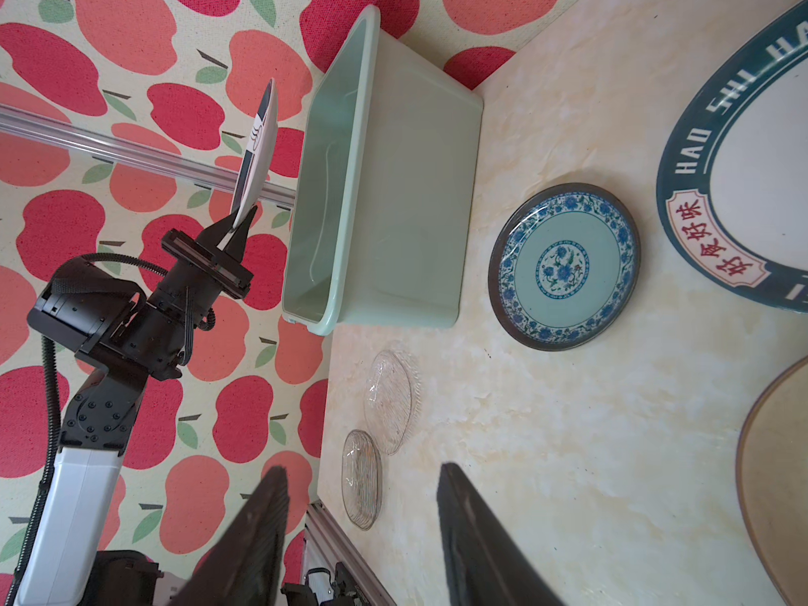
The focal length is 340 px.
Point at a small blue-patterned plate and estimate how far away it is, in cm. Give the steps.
Pixel: (563, 270)
Edge pixels: (500, 235), (628, 299)
Size in pixels = √((628 − 500)² + (299 − 235)²) = 143 px
Real size ≈ 14.1 cm
Distance from the camera = focal length × real size ÷ size in pixels = 340 × 14.1 ÷ 143 = 33.5 cm
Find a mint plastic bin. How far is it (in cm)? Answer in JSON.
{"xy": [384, 190], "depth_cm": 38.5}
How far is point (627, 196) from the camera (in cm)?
29.1
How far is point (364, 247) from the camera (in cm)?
37.4
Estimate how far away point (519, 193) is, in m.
0.393
